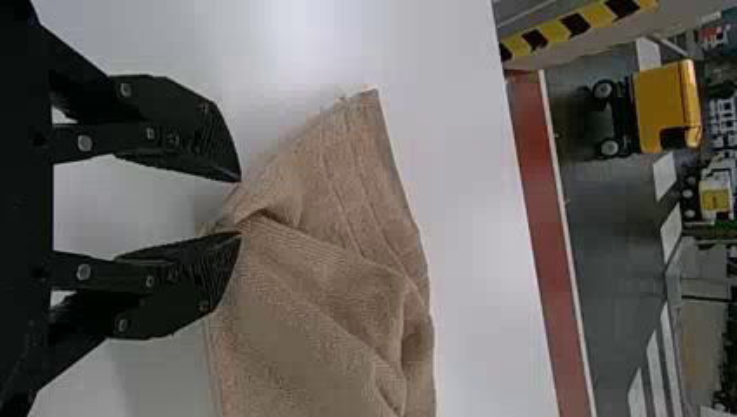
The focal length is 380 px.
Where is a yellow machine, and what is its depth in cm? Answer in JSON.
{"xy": [654, 99], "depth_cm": 319.5}
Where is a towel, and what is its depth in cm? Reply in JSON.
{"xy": [320, 324], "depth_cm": 26.2}
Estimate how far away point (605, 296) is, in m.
3.40
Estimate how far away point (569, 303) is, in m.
2.78
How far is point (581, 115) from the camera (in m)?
3.33
